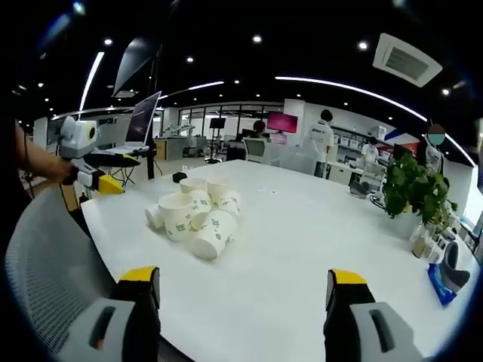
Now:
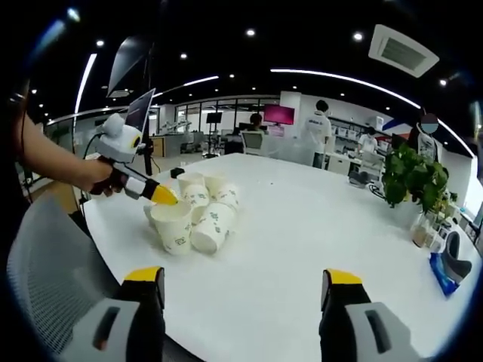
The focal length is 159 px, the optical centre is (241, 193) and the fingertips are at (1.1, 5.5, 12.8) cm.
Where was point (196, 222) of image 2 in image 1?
[197, 228]
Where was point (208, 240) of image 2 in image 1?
[209, 246]
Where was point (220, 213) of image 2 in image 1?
[222, 219]
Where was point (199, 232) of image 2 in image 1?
[200, 238]
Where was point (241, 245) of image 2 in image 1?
[241, 251]
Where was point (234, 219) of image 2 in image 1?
[235, 226]
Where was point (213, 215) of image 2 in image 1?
[215, 222]
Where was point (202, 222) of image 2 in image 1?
[203, 228]
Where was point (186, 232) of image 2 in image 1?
[187, 238]
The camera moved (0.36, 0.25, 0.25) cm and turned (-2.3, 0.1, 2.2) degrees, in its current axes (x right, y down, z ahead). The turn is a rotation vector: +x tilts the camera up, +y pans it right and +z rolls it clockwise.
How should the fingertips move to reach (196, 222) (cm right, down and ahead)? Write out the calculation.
Same point in image 1: (197, 228)
Lens distortion: small
With the camera's turn undone = (197, 228) rotated by (2.3, -0.1, -2.2) degrees = (198, 223)
Disparity in x = 198 − 196 = 2 px, too small to triangulate
Depth ≈ 34.1 cm
Right of the camera ≈ -10.1 cm
Down from the camera ≈ 6.3 cm
From the fingertips = (right, down, depth) − fingertips = (-10.1, 6.3, 34.1) − (1.1, 5.5, 12.8) = (-11.2, 0.8, 21.3) cm
If I closed now, would that point be between the fingertips? no
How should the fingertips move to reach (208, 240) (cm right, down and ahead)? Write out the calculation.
Same point in image 1: (209, 246)
Lens distortion: small
With the camera's turn undone = (209, 246) rotated by (2.3, -0.1, -2.2) degrees = (211, 240)
Disparity in x = 211 − 208 = 3 px, too small to triangulate
Depth ≈ 25.3 cm
Right of the camera ≈ -5.5 cm
Down from the camera ≈ 7.7 cm
From the fingertips = (right, down, depth) − fingertips = (-5.5, 7.7, 25.3) − (1.1, 5.5, 12.8) = (-6.6, 2.2, 12.5) cm
If I closed now, would that point be between the fingertips? no
